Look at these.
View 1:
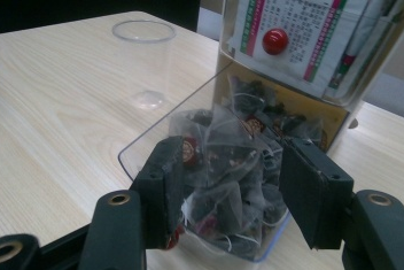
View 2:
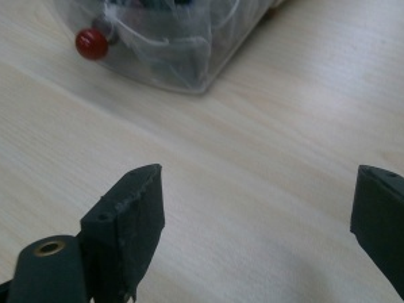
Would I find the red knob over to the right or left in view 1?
Right
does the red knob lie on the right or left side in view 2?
Left
